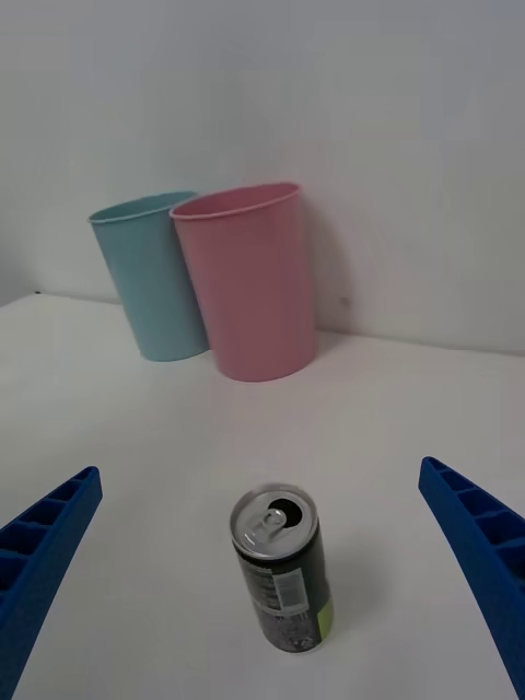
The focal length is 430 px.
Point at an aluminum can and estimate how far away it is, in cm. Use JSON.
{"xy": [280, 566], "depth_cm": 23.1}
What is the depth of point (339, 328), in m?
0.646
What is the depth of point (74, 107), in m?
0.721
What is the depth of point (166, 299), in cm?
60.9
